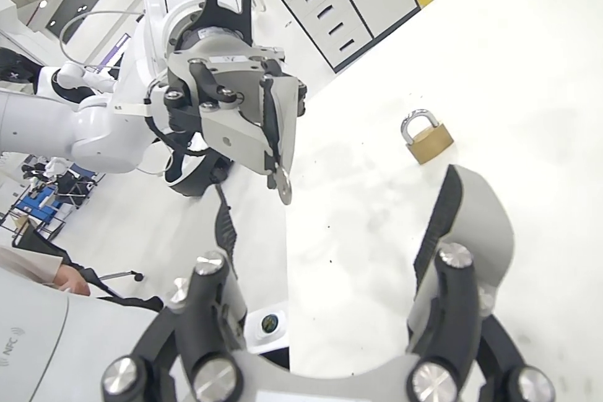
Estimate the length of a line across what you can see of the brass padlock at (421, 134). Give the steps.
Real span ≈ 4.1 cm
Edges: (406, 146), (440, 122)
Span in the image = √((440 − 406)² + (146 − 122)²) = 42 px
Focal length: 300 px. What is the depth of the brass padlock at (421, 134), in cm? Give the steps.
Depth = focal length × real span ÷ span in the image = 300 × 4.1 ÷ 42 = 29.3 cm
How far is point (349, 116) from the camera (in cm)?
48.6
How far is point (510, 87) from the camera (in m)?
0.309
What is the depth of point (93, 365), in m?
0.306
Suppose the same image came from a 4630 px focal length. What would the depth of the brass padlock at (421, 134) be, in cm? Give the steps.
Depth = focal length × real span ÷ span in the image = 4630 × 4.1 ÷ 42 = 452.0 cm
